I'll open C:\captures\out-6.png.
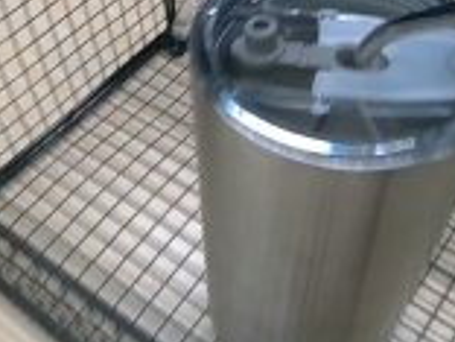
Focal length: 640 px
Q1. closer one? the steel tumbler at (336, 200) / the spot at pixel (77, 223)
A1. the steel tumbler at (336, 200)

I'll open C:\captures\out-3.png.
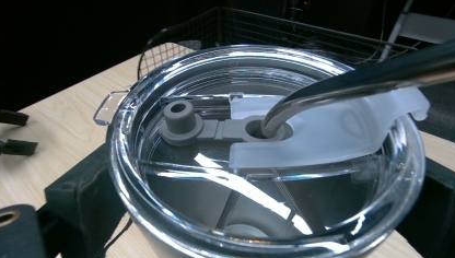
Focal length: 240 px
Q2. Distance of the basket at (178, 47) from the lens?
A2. 68.5 cm

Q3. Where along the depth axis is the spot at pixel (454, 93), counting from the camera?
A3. 149.1 cm

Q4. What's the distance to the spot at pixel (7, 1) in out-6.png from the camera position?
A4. 48.0 cm

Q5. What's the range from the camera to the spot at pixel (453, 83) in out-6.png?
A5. 17.2 cm

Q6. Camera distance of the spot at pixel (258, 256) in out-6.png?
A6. 20.6 cm

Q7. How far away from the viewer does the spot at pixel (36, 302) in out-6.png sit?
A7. 31.4 cm

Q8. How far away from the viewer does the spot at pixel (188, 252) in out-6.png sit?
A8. 33.2 cm

